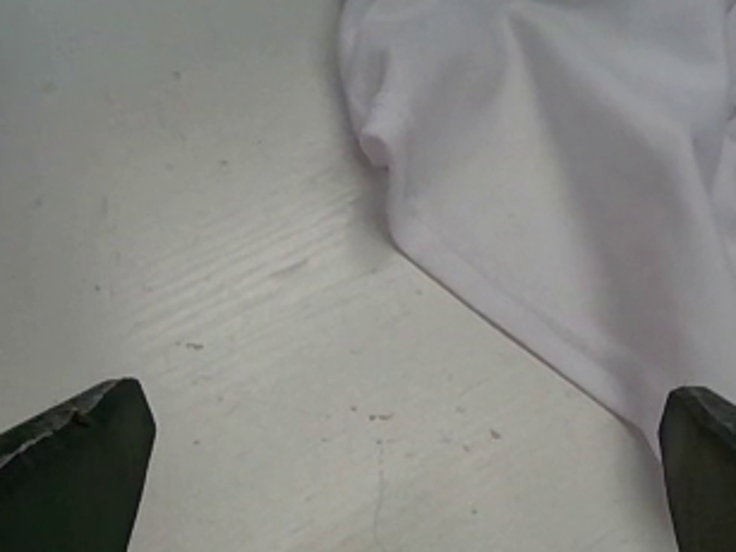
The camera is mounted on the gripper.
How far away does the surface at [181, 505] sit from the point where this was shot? It's roughly 25.3 centimetres from the lens.
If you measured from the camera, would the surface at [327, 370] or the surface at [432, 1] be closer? The surface at [327, 370], by the look of it.
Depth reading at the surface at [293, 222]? The depth is 29.9 centimetres.
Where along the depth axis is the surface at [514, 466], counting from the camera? Its depth is about 26.7 centimetres.
